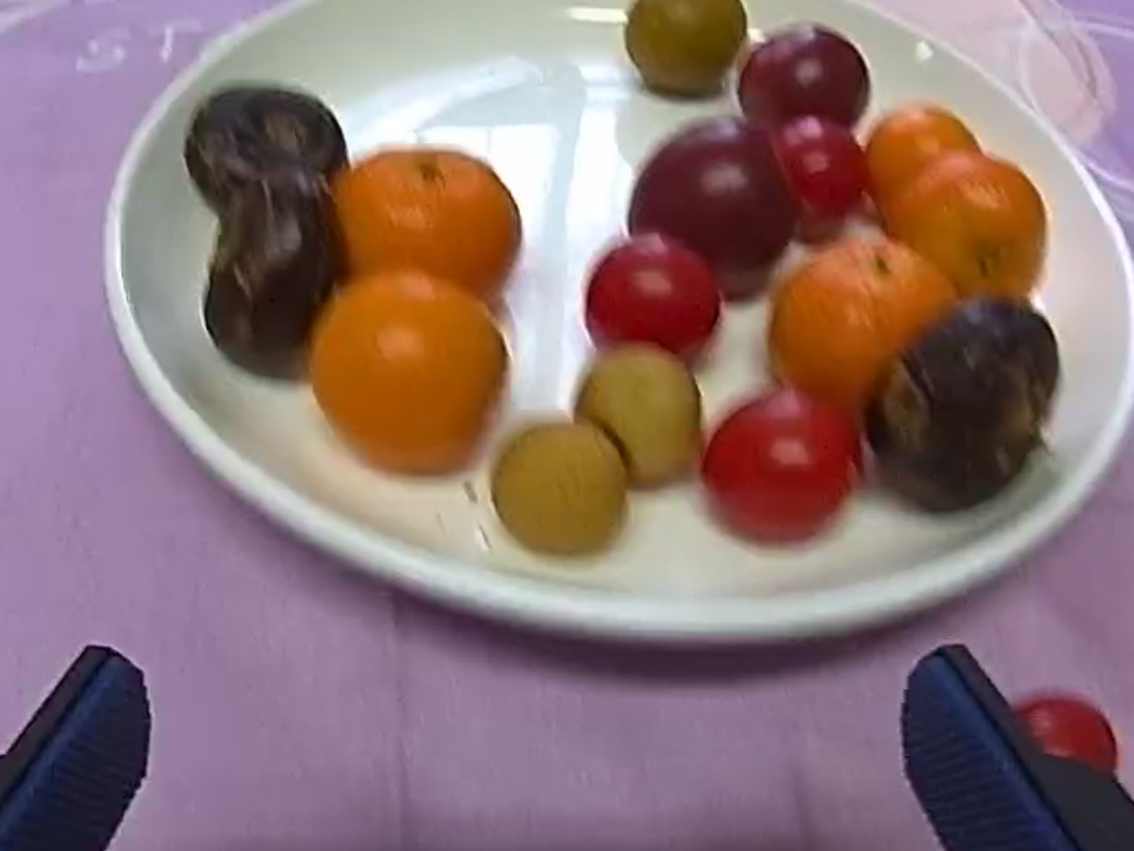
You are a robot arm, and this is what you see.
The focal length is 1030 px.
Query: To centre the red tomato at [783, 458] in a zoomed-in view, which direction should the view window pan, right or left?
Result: right
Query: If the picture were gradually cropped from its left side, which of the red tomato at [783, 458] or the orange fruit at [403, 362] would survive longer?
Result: the red tomato
